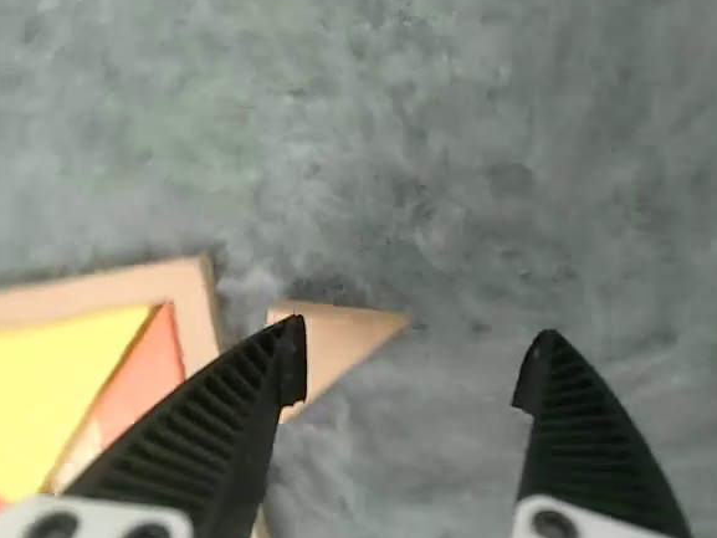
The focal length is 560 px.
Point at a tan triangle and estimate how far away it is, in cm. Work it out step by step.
Pixel: (346, 331)
Edge pixels: (286, 299), (345, 371)
Apparent span = sqrt((345 - 286)^2 + (371 - 299)^2) = 93 px
Real span ≈ 2.5 cm
Depth = focal length * real span / apparent span = 560 * 2.5 / 93 = 15.1 cm
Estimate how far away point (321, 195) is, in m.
0.150
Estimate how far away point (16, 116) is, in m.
0.158
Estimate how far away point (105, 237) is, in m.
0.157
